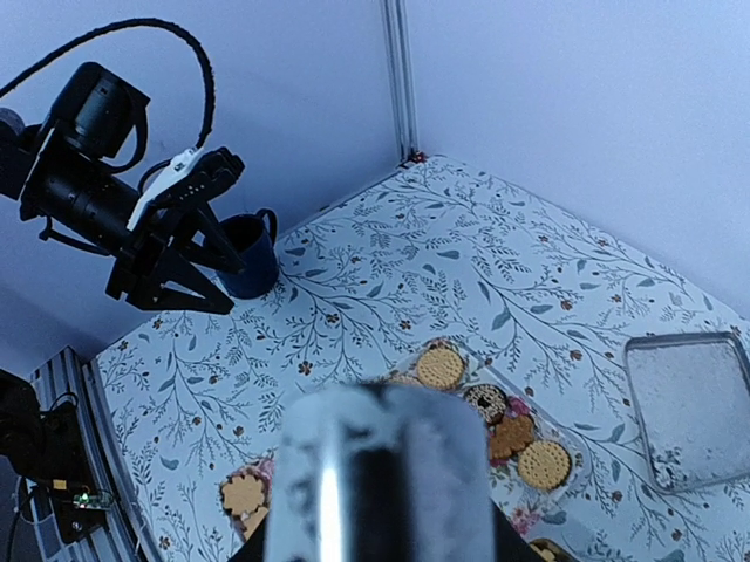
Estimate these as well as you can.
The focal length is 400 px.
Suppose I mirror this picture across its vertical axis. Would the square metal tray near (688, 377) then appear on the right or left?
Left.
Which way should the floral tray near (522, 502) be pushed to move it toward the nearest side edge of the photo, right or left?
Right.
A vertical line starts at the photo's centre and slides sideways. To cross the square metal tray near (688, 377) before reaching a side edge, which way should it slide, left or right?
Right.
